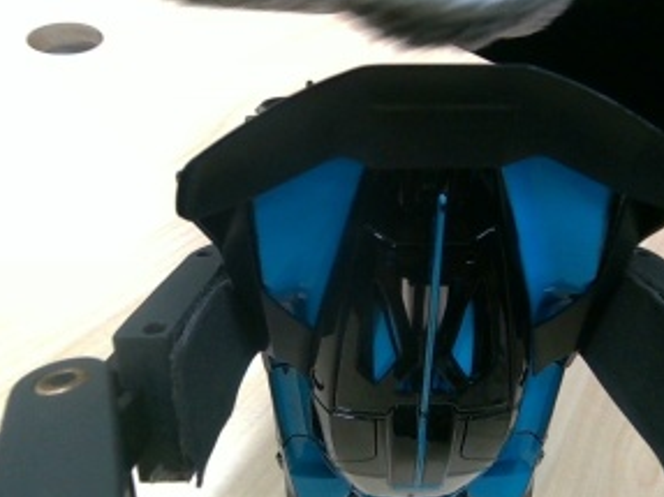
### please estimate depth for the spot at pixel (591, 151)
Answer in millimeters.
63 millimeters

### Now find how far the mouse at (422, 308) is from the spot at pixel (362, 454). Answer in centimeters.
3.0 centimeters

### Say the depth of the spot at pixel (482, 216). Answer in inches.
2.8 inches

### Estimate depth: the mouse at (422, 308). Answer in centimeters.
7.7 centimeters

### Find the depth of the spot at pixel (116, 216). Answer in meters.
0.264 meters

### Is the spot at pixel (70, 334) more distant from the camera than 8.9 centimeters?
yep

